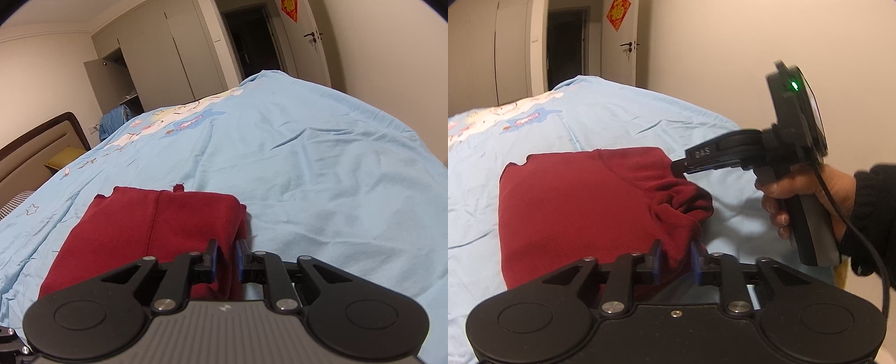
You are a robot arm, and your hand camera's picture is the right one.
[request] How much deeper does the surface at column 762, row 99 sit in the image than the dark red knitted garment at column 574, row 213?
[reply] roughly 117.5 cm
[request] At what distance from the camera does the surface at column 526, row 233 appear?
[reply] roughly 17.0 cm
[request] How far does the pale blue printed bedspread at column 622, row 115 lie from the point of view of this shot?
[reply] roughly 63.0 cm
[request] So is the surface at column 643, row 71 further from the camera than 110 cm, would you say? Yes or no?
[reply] yes
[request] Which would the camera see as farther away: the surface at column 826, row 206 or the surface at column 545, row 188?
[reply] the surface at column 545, row 188
